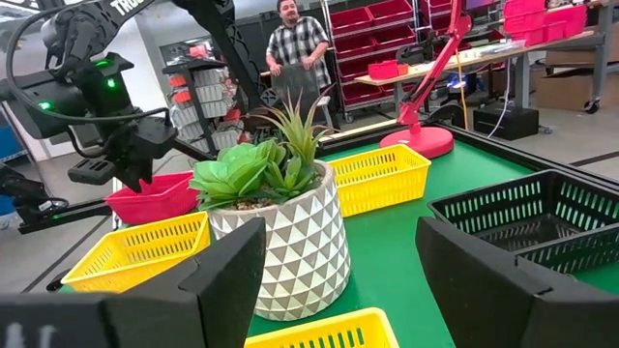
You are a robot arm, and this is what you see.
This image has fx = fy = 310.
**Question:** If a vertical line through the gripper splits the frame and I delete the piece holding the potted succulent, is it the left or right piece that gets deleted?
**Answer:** left

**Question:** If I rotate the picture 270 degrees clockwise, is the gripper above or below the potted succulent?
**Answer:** above

